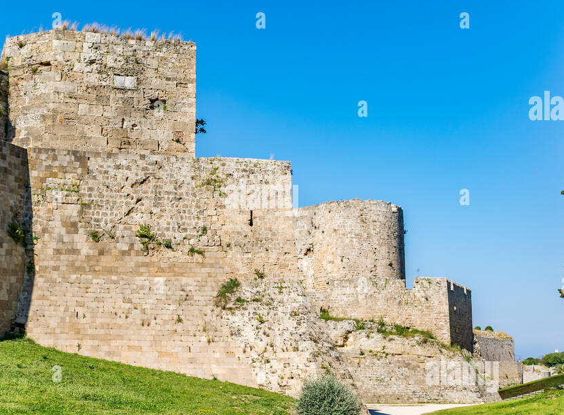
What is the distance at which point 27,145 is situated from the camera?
73.7 feet

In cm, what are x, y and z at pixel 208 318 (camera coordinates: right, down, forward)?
(-226, 342, 2089)

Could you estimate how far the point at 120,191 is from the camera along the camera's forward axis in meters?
21.5

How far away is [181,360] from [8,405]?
7906 millimetres

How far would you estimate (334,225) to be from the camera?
4652 centimetres

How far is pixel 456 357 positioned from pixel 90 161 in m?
29.2

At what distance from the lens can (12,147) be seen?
20709 mm

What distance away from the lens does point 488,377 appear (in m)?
44.9

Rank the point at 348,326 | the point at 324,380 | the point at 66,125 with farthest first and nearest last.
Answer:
the point at 348,326 > the point at 66,125 > the point at 324,380

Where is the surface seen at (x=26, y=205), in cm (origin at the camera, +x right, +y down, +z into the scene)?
(-777, -6, 2070)

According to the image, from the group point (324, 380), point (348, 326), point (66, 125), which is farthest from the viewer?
point (348, 326)

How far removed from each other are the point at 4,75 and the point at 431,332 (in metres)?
31.0

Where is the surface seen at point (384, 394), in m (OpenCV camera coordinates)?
(6.16, 11.20, 41.02)

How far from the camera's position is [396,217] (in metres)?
47.3

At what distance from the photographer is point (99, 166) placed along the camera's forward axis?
2153cm

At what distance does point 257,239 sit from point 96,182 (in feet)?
17.8

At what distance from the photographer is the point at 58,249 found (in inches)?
811

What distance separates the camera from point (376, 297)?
44162mm

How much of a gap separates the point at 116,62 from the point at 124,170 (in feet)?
13.4

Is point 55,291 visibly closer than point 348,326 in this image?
Yes

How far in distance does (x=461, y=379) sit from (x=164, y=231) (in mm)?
27041

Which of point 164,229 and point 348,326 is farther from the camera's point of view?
point 348,326

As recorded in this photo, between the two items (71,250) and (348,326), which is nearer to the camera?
(71,250)
